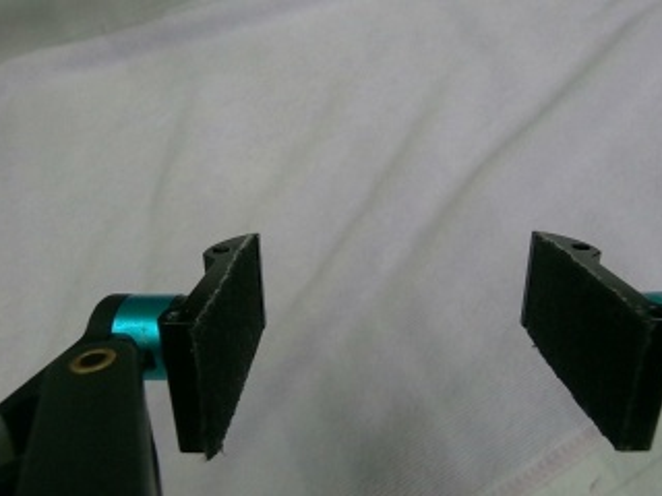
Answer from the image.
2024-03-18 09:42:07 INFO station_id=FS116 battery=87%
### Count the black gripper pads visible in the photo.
Two

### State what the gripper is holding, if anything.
Nothing

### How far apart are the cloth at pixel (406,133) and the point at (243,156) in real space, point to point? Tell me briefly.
The distance is about 81 mm.

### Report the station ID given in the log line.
FS116

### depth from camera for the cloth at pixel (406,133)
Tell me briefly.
The depth is 214 mm.

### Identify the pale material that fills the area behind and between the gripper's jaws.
It is a white cloth with soft wrinkles.

